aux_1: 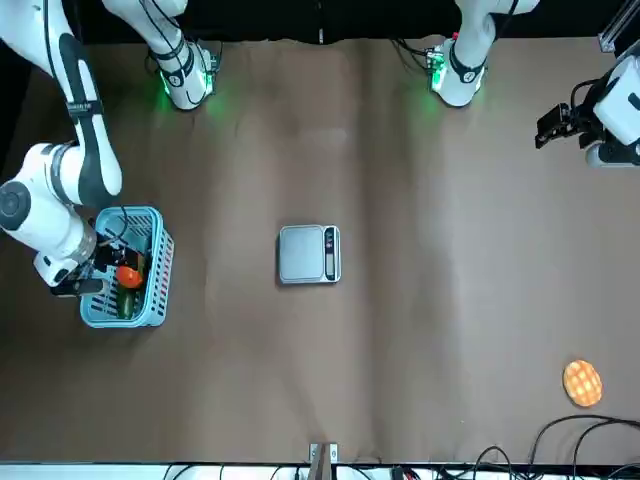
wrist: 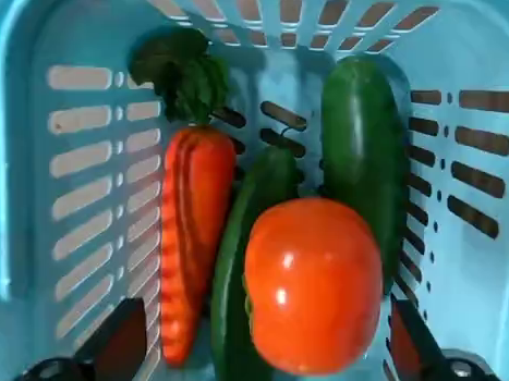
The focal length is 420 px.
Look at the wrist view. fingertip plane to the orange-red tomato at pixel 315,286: 3 cm
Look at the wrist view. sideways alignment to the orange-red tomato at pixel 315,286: right 2 cm
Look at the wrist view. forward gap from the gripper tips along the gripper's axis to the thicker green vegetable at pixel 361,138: 10 cm
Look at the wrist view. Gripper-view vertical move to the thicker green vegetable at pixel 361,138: up
